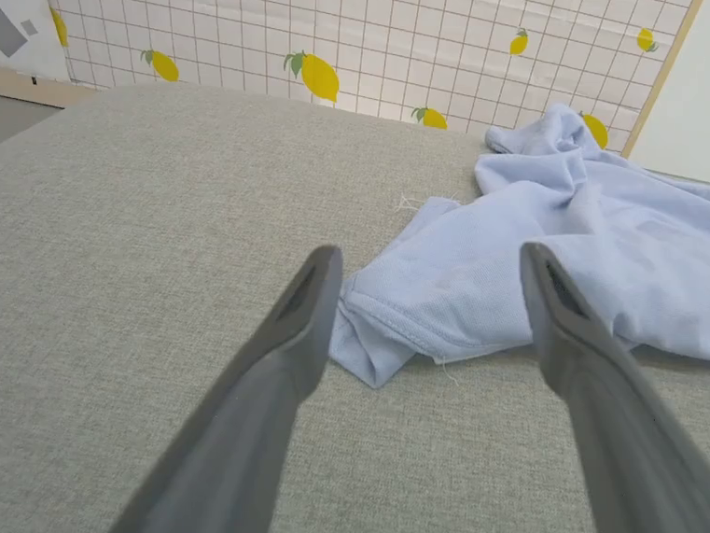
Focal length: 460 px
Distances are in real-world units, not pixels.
- How far apart, point to point, are the point at 218,416 and the point at 37,194?
- 12.4 inches
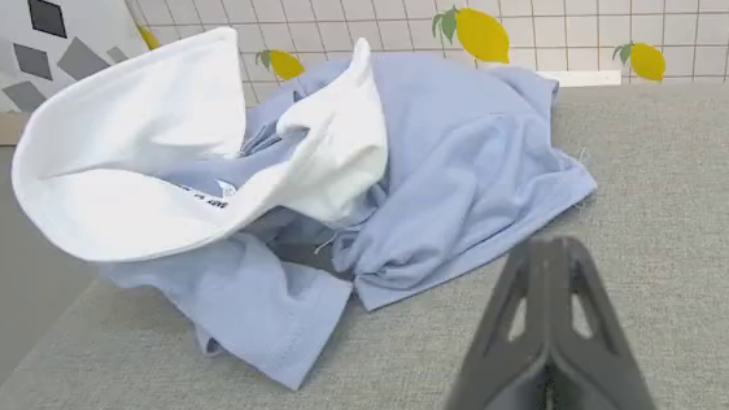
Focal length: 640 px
- How far apart, point to point, are the point at 413,317 and the point at 581,27?
- 29.7 inches
